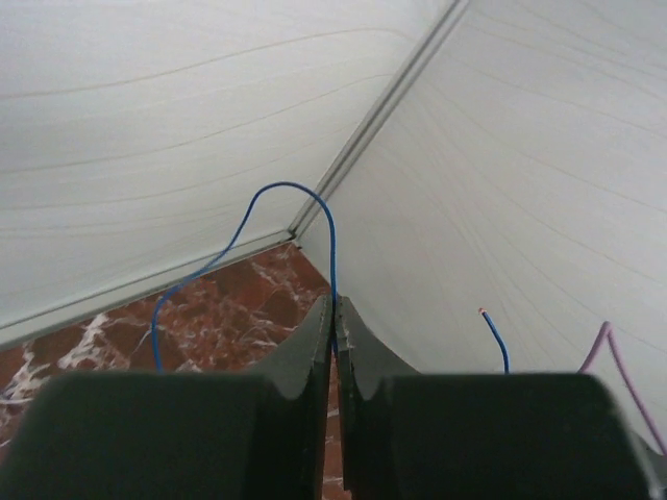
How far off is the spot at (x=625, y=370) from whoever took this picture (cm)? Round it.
68 cm

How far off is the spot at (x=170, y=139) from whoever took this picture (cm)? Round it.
45 cm

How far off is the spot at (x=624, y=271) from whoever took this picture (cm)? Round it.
64 cm

